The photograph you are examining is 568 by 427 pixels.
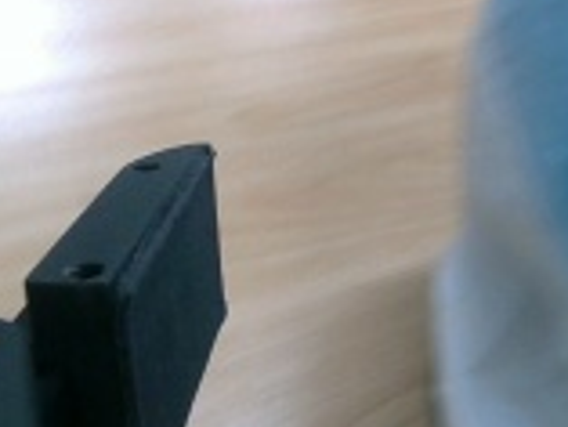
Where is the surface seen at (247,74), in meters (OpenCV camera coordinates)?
(-0.017, -0.071, 0.407)

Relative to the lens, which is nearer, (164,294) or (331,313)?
(164,294)

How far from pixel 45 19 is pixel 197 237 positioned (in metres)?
0.334

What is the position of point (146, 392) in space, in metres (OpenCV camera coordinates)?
(-0.014, 0.018, 0.083)

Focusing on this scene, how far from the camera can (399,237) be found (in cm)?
34.4

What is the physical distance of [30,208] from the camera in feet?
1.033

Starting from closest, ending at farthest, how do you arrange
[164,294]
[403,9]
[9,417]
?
1. [9,417]
2. [164,294]
3. [403,9]

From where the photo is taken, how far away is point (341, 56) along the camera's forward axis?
439 mm

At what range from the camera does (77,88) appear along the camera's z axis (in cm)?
37.1

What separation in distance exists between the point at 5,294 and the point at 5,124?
3.57 inches

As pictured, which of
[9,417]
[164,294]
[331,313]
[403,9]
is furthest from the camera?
[403,9]

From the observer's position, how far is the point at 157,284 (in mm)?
86

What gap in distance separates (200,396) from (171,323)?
0.609ft

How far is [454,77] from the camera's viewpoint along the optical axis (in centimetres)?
44.9

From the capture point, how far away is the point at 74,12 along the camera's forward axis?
413 mm

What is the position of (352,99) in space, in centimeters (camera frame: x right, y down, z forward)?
(3.7, -5.9, 41.1)

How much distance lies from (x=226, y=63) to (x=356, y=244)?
0.428 ft

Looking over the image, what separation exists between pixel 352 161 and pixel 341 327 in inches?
4.00

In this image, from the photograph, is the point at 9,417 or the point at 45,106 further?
the point at 45,106

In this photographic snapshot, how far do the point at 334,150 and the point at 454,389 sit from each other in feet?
0.467

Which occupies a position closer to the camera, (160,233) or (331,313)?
(160,233)

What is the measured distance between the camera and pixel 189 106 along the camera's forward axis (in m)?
0.379

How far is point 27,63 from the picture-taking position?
1.238ft
